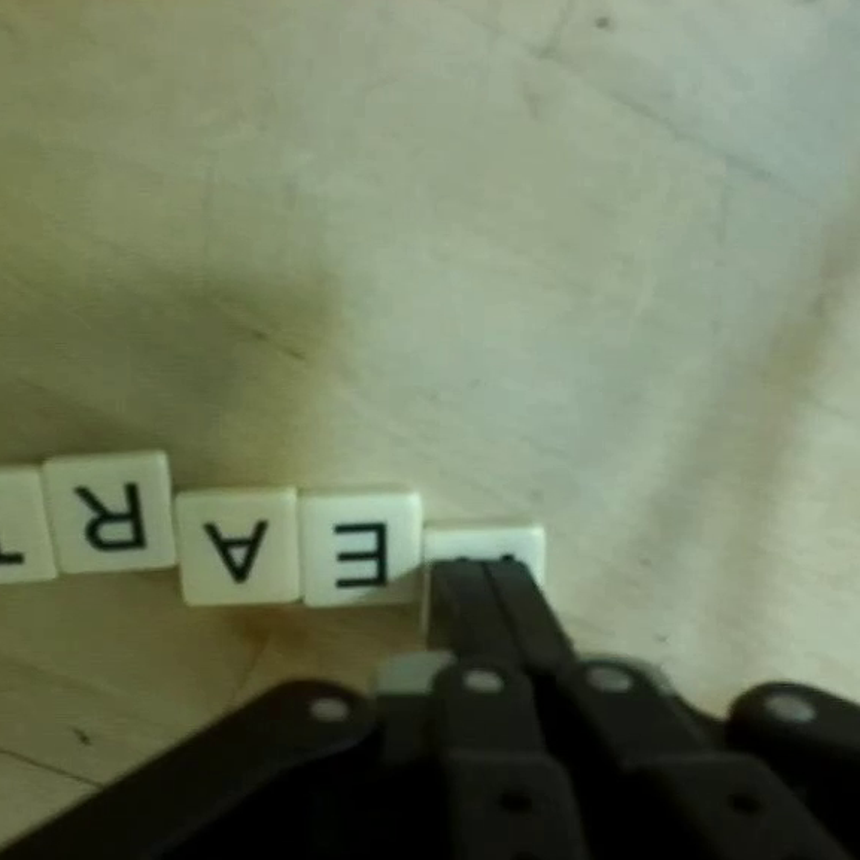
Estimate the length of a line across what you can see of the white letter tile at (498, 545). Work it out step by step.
Physical size ≈ 2.0 cm
Edges: (425, 529), (547, 557)
Size in pixels = √((547 - 425)² + (557 - 529)²) = 125 px
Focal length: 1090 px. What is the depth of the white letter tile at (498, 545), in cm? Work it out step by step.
Depth = focal length × physical size / size in pixels = 1090 × 2.0 / 125 = 17.4 cm
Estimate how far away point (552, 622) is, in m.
0.145
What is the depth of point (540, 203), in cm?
15.0
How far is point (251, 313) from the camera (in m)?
0.157
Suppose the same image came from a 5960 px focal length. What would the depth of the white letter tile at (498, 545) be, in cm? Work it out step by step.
Depth = focal length × physical size / size in pixels = 5960 × 2.0 / 125 = 95.4 cm
